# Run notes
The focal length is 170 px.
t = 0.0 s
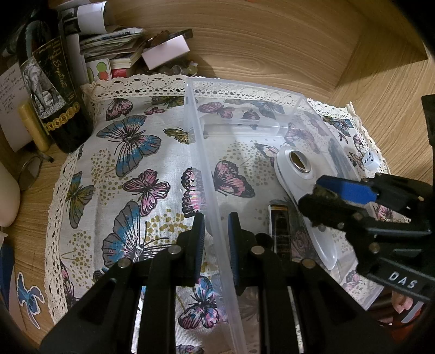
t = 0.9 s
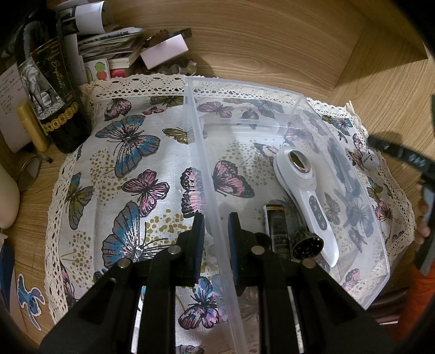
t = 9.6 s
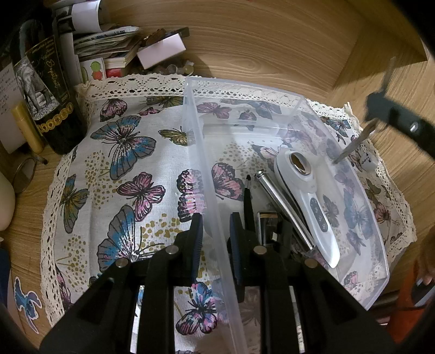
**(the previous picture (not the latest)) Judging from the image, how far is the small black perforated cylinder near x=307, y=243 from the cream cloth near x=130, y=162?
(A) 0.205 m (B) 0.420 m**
A

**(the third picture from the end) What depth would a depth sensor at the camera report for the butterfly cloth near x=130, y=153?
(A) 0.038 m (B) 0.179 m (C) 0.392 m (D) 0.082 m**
B

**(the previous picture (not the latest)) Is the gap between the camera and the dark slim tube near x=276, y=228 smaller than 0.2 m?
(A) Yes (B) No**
A

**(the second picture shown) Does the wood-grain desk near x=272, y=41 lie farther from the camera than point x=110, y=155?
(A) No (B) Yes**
B

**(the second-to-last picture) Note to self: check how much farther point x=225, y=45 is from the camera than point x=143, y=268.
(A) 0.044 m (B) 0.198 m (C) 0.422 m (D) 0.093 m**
B

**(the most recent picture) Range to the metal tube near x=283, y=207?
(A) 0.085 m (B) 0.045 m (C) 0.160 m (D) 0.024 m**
C

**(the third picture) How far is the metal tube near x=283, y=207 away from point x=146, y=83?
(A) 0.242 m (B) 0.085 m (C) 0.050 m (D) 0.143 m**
A

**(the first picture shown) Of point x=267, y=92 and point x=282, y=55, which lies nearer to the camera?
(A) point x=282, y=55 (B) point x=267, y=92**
B

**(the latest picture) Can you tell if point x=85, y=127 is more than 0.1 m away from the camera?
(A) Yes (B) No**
A

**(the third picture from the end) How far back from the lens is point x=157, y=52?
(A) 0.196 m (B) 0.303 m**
A

